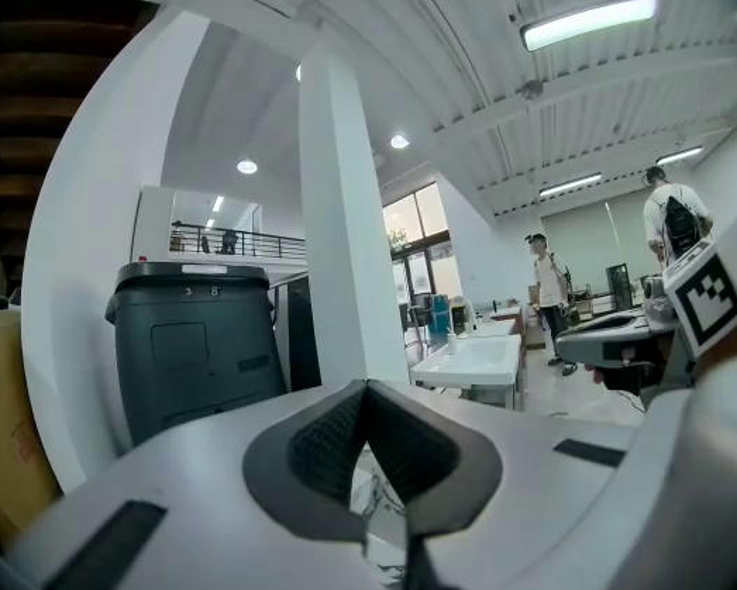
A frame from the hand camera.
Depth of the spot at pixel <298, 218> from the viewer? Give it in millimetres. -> 6332 millimetres
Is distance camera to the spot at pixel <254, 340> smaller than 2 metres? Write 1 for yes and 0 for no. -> 1
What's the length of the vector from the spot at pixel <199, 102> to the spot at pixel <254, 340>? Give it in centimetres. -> 425.2 centimetres
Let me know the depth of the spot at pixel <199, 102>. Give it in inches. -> 81.0 inches
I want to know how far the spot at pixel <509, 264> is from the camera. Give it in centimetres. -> 438.8 centimetres
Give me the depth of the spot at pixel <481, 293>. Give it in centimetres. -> 477.4 centimetres
